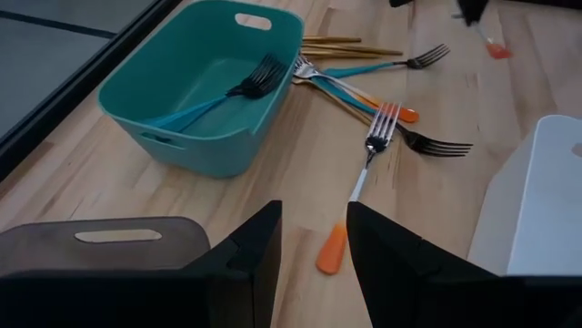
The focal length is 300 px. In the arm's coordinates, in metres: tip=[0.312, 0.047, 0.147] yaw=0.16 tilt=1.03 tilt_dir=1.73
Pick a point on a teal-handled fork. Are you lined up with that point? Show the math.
Teal-handled fork: pixel (188, 115)
Going straight down, the gripper lands at: (305, 316)
Gap right in the picture ≈ -0.124 m
Gap up in the picture ≈ 0.191 m
Picture right, in the arm's axes = (cos(yaw), sin(yaw)) = (cos(0.16), sin(0.16)) = (0.987, 0.159)
Picture up, in the arm's axes = (-sin(yaw), cos(yaw)) = (-0.159, 0.987)
Move = gap right × picture right + gap up × picture up = -0.124 × (0.987, 0.159) + 0.191 × (-0.159, 0.987) = (-0.153, 0.169) m
Goal = tip + move = (0.312, 0.047) + (-0.153, 0.169) = (0.159, 0.216) m
Distance to move = √((-0.153)² + 0.169²) = 0.228 m
Lined up (within 0.02 m)? 0.228 ≥ 0.02, so no
